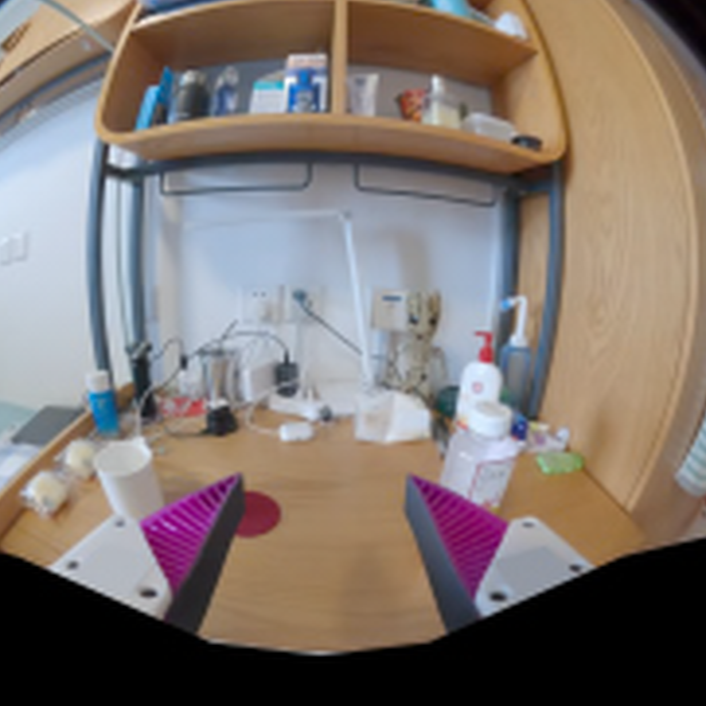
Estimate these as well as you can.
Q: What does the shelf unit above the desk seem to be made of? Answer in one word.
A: Wood
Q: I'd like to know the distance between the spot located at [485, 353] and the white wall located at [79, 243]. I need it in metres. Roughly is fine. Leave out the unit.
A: 0.95
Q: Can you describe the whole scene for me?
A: A desk stands against a pale wall, with a shelf of bottles and boxes above it. Cables, a white lamp, a white cup and several bottles are spread around the desk, along with a flat red disc. Two gripper fingers with magenta ridges reach in from the bottom of the view.
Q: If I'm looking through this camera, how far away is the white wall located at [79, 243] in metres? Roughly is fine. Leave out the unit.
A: 0.62
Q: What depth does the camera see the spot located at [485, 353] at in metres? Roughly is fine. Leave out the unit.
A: 0.56
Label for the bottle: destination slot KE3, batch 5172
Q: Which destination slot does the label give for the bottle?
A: Slot KE3
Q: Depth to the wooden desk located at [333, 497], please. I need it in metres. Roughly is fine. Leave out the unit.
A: 0.43
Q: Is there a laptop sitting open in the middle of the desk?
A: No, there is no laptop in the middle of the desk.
